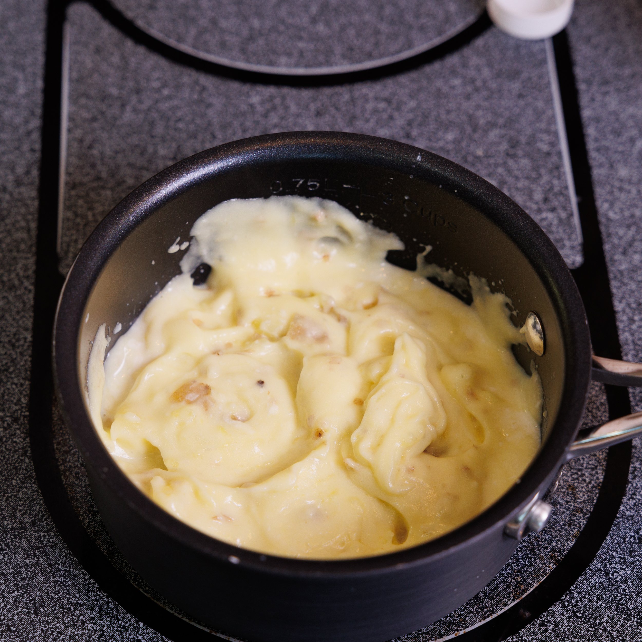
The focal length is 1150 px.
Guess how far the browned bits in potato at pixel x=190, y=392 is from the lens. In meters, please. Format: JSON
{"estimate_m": 0.362}
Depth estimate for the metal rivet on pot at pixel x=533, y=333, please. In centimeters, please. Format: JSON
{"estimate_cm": 36.2}
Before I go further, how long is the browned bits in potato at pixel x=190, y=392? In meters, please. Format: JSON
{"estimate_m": 0.013}
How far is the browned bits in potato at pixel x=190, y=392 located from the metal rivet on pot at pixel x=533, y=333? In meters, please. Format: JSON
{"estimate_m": 0.109}
